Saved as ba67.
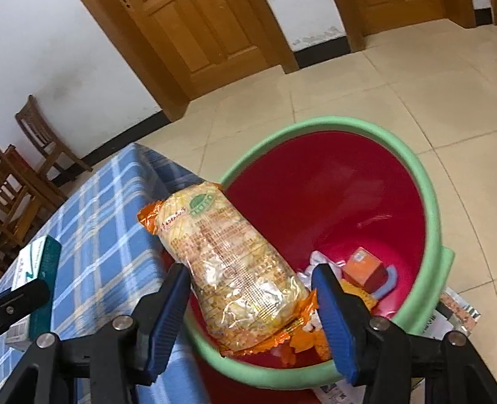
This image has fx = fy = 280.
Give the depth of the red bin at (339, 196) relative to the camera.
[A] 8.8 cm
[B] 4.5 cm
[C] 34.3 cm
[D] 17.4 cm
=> C
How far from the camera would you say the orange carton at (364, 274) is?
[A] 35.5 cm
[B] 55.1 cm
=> A
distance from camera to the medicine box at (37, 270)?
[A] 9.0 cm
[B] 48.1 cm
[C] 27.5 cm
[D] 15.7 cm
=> D
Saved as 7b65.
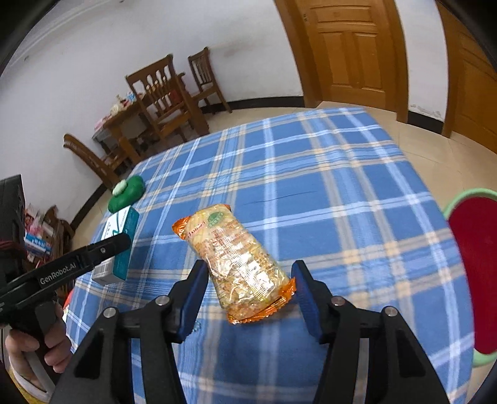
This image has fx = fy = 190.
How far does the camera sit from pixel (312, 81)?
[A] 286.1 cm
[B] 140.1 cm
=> B
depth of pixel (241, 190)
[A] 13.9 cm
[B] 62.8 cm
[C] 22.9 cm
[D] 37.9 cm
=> C
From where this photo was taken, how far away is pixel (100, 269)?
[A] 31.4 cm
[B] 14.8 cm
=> B
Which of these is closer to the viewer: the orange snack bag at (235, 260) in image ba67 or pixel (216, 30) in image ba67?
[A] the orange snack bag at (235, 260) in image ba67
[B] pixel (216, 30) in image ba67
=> A
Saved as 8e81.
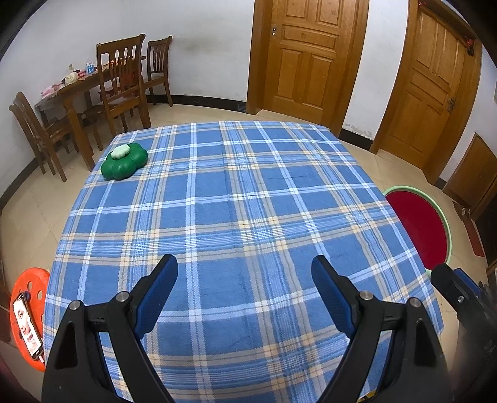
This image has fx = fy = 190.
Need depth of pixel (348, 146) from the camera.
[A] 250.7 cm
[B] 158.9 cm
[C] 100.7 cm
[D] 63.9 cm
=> B
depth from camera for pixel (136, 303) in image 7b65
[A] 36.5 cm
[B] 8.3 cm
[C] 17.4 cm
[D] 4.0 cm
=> C
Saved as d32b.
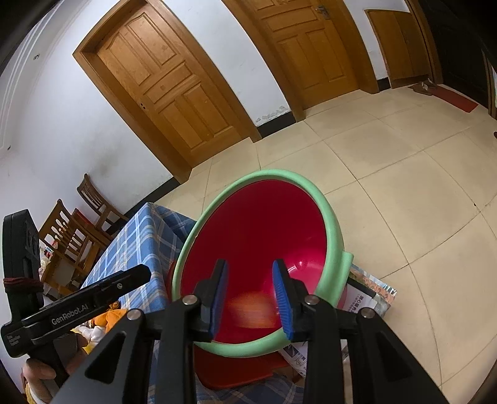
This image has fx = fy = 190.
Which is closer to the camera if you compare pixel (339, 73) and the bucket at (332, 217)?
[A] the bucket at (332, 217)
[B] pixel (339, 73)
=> A
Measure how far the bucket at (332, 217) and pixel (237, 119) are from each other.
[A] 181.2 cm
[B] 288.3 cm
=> A
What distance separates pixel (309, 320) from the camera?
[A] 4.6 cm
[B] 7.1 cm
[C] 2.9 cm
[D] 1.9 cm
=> B
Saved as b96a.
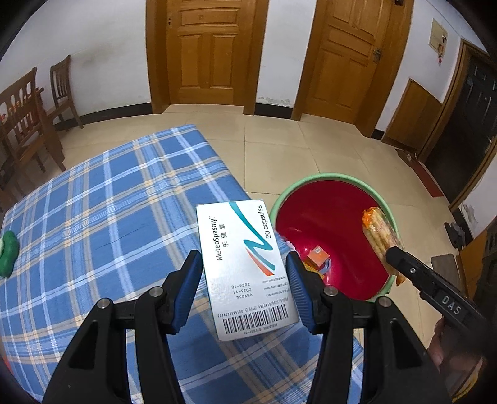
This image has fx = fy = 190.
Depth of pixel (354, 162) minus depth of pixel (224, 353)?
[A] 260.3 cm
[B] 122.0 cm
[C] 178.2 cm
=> B
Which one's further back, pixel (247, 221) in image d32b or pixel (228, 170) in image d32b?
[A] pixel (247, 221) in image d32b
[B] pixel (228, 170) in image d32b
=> B
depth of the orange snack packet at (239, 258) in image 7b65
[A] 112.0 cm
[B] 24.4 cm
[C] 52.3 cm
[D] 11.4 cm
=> D
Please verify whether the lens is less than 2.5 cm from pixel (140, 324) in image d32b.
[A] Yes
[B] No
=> B
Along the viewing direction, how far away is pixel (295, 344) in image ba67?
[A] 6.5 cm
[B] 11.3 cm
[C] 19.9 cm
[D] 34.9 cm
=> D
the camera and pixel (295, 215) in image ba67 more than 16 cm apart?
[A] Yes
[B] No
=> A
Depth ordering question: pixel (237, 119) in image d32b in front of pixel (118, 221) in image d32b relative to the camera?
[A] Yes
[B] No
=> A
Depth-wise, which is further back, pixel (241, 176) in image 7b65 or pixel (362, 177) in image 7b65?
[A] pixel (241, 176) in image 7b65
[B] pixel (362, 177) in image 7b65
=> A
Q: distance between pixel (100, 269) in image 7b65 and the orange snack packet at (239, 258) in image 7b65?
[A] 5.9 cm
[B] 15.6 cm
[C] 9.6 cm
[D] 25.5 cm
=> B
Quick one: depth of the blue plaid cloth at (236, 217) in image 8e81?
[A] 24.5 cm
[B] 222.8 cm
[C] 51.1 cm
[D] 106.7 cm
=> A
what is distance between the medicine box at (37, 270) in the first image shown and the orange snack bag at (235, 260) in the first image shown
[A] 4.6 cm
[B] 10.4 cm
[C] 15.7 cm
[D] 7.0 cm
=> C
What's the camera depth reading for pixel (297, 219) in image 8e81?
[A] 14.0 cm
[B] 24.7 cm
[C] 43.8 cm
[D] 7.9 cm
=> B
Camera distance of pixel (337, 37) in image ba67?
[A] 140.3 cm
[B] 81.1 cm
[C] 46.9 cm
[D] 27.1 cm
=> A
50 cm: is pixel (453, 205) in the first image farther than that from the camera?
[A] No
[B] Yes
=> B
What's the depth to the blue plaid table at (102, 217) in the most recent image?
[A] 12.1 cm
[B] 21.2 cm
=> B
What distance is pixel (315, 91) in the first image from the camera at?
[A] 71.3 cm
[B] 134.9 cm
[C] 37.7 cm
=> B
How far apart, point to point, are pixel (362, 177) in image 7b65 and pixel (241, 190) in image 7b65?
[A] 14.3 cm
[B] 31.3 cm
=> A
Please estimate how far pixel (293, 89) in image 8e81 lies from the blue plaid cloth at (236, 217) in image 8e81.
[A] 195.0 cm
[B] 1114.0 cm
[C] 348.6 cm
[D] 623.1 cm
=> A
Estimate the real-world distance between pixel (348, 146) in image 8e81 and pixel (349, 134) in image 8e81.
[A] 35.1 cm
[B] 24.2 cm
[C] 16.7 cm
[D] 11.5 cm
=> D
